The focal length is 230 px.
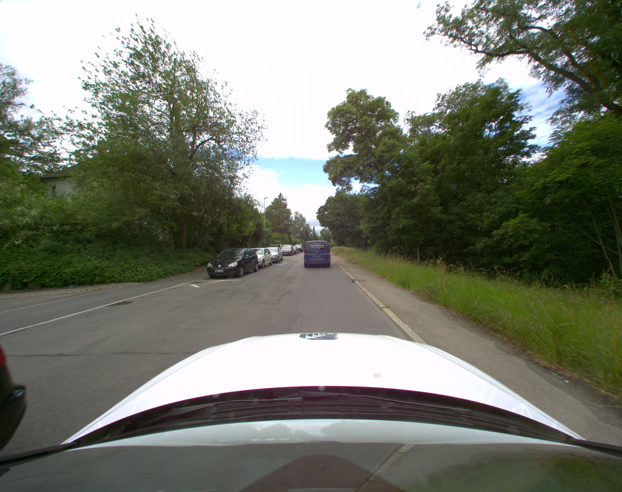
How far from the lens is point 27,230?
368 inches

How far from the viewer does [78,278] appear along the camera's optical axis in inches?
348

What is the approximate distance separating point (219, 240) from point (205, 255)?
2.46m

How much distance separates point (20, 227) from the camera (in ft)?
30.3

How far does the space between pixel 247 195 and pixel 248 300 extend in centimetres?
1416

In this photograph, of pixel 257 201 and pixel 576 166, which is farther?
pixel 257 201

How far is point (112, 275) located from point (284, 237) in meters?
53.8

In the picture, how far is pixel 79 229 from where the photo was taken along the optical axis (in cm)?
1142

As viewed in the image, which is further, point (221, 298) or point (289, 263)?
point (289, 263)

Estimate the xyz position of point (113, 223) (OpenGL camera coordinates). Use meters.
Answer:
(-10.39, 1.09, -11.96)

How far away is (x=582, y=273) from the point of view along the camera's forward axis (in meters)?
11.9

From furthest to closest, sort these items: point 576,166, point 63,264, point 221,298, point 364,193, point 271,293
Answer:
point 364,193
point 576,166
point 63,264
point 271,293
point 221,298

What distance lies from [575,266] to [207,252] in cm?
2154

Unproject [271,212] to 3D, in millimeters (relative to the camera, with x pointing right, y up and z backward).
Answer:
(-12363, 9077, -65752)

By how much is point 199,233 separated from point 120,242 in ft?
17.3

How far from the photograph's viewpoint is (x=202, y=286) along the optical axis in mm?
8728

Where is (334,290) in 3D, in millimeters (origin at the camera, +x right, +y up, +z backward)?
(635, -1511, -7753)

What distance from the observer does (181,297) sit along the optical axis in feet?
23.2

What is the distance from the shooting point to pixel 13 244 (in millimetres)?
8764

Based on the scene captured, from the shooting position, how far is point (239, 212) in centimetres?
1992

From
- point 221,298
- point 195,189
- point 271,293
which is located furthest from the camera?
point 195,189

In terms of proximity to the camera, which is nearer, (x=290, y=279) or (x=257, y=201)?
(x=290, y=279)

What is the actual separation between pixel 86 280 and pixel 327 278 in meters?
10.0
